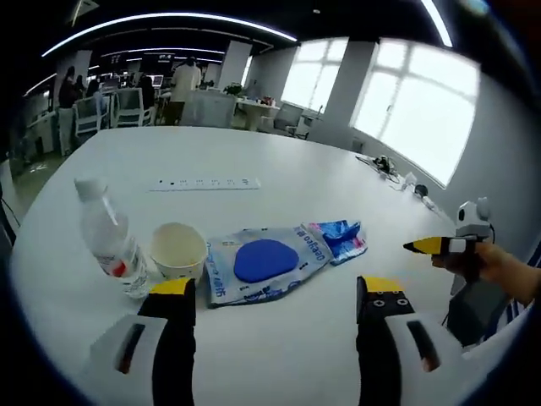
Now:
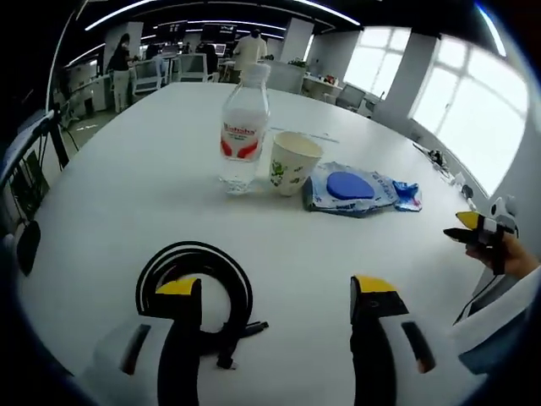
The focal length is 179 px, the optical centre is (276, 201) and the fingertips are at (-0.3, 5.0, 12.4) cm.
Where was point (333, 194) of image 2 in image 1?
[242, 278]
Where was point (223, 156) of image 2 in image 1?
[106, 274]
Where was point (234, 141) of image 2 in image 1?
[104, 265]
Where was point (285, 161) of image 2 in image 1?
[164, 271]
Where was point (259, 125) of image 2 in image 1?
[115, 250]
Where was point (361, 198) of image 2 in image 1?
[279, 274]
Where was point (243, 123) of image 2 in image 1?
[102, 251]
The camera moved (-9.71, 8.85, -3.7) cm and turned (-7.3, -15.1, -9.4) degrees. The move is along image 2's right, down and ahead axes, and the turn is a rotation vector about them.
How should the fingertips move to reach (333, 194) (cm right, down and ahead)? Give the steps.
Match in image 1: (242, 278)
Lens distortion: too large to triangulate
Depth by eye ≈ 29.3 cm
Right of the camera ≈ 9.7 cm
Down from the camera ≈ -1.2 cm
From the fingertips = (right, down, depth) - fingertips = (9.7, -1.2, 29.3) - (-0.3, 5.0, 12.4) = (10.0, -6.2, 16.9) cm
Would closing now pinch that exact spot? no
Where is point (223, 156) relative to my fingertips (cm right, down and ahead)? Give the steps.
Match in image 1: (106, 274)
Lens distortion: too large to triangulate
Depth by eye ≈ 20.9 cm
Right of the camera ≈ -6.5 cm
Down from the camera ≈ -5.4 cm
From the fingertips = (right, down, depth) - fingertips = (-6.5, -5.4, 20.9) - (-0.3, 5.0, 12.4) = (-6.2, -10.4, 8.5) cm
Would closing now pinch that exact spot? no
